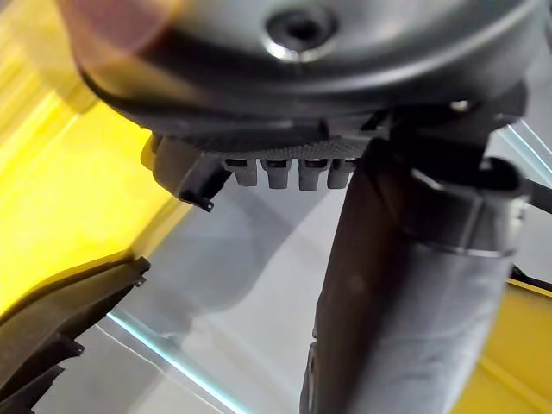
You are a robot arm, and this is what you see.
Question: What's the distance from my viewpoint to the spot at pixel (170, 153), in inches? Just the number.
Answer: 8

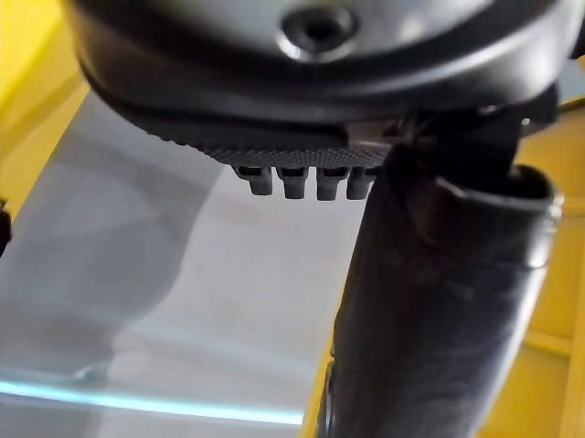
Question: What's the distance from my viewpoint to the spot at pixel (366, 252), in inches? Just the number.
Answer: 2

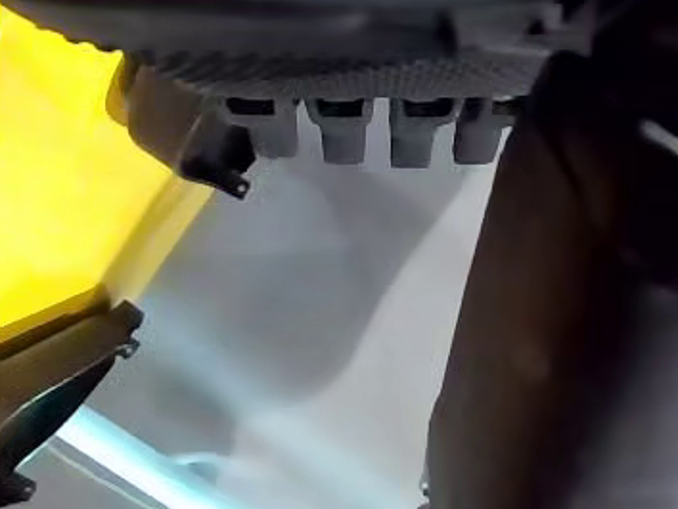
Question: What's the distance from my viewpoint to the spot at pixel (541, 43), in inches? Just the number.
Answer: 2

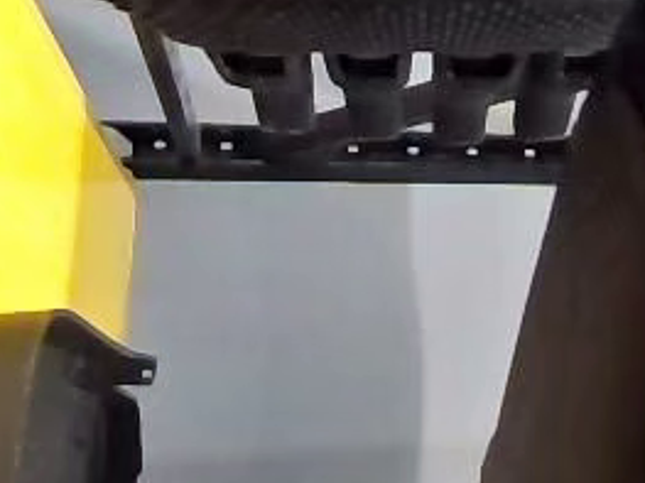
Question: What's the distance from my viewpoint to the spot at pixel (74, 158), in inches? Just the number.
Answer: 18

